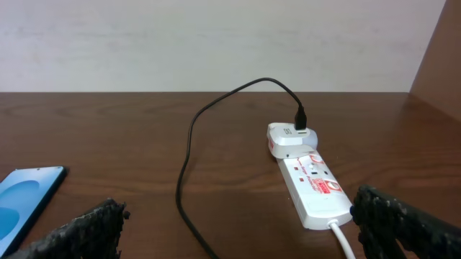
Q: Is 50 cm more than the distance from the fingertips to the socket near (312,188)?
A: yep
